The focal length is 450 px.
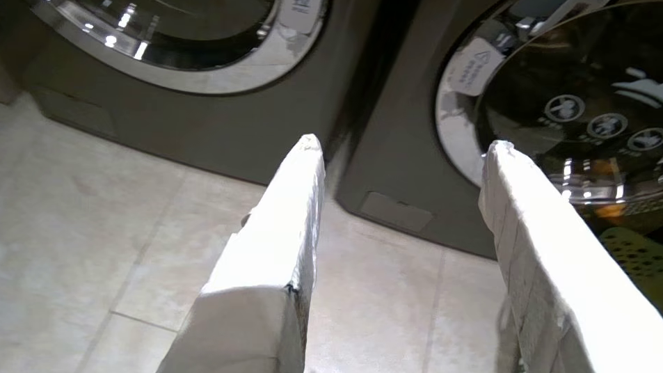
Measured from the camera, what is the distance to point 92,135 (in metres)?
1.075

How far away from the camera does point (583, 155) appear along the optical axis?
750 millimetres

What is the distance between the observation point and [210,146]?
100.3cm

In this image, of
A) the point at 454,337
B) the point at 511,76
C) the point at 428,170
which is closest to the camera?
the point at 511,76

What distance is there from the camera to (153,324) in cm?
94.1

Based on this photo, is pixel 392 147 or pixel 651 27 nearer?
pixel 651 27

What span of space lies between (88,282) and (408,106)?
733 millimetres

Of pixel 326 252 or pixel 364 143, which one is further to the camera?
pixel 326 252

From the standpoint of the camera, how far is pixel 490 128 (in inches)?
29.35

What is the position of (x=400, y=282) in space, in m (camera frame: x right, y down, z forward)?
(0.167, 0.231, 1.082)

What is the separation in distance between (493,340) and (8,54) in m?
1.182

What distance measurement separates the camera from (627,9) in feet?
1.674

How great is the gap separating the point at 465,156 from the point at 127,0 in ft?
1.989

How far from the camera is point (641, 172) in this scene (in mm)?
748

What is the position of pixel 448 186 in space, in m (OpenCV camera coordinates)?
(0.240, -0.001, 0.913)

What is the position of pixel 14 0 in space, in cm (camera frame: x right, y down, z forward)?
(-49.9, -29.4, 74.6)

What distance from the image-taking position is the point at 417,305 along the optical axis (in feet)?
3.485

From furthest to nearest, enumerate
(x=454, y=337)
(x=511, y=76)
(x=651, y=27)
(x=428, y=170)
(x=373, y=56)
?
(x=454, y=337) > (x=428, y=170) > (x=373, y=56) > (x=511, y=76) > (x=651, y=27)

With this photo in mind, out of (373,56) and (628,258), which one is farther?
(628,258)

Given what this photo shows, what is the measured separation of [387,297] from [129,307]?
553 millimetres

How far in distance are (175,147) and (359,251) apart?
1.594 ft

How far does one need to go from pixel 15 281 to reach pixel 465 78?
93.2cm

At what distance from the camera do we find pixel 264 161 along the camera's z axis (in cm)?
101.9
